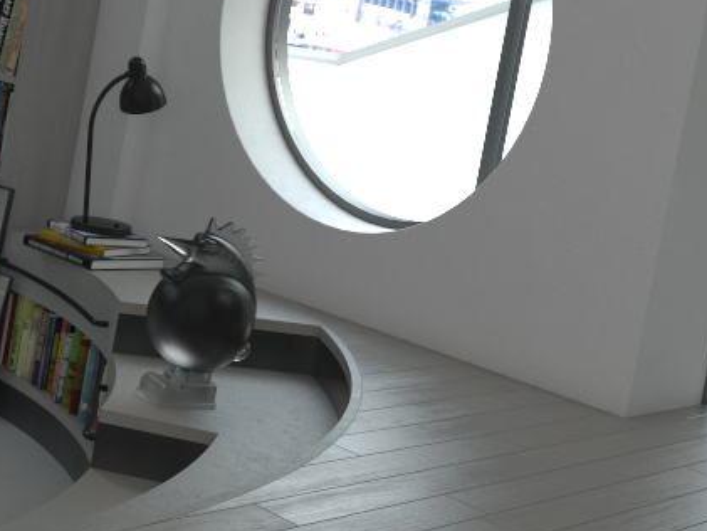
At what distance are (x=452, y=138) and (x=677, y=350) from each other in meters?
20.4

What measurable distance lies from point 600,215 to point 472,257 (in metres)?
0.49

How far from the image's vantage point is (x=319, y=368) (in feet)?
16.5

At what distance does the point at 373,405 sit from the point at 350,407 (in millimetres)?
92

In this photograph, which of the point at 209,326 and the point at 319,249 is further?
the point at 319,249

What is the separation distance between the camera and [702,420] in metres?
4.79

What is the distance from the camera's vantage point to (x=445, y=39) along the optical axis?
2505 cm

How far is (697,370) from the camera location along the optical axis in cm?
496

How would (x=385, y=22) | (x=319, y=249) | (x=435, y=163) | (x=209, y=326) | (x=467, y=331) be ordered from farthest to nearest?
1. (x=385, y=22)
2. (x=435, y=163)
3. (x=319, y=249)
4. (x=467, y=331)
5. (x=209, y=326)

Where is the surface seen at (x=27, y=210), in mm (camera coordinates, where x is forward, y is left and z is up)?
(5867, 1294, 215)

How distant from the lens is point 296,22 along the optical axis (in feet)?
116

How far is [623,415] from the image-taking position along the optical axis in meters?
4.63

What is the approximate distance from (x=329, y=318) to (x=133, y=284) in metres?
0.70

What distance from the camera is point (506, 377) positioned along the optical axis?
192 inches

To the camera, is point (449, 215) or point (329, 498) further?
point (449, 215)

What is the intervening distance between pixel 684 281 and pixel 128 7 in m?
2.43

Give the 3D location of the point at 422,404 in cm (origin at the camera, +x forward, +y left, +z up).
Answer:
(431, -19, -39)

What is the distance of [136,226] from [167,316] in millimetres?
1677

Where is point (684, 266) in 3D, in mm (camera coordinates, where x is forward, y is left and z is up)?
(4709, -1027, 2)

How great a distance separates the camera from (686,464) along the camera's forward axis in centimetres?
422

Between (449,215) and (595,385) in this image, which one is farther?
(449,215)

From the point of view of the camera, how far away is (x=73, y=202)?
19.7 feet

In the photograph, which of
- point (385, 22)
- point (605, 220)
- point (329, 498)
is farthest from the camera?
point (385, 22)
